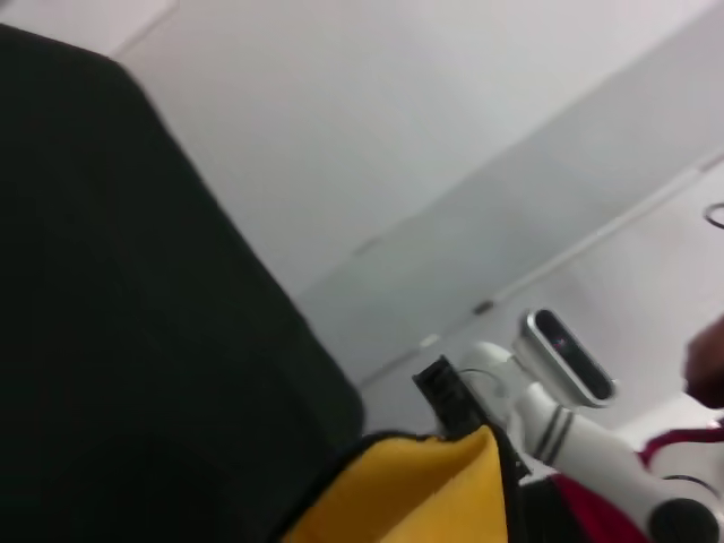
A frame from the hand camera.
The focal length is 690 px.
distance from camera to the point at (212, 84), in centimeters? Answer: about 87.1 centimeters
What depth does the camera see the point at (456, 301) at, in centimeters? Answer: about 101.2 centimeters
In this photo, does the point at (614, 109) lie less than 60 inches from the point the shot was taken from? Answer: yep
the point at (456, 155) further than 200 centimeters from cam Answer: nope
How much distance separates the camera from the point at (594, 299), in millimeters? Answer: about 1019 millimeters
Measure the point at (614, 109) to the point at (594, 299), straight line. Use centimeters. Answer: about 27.6 centimeters
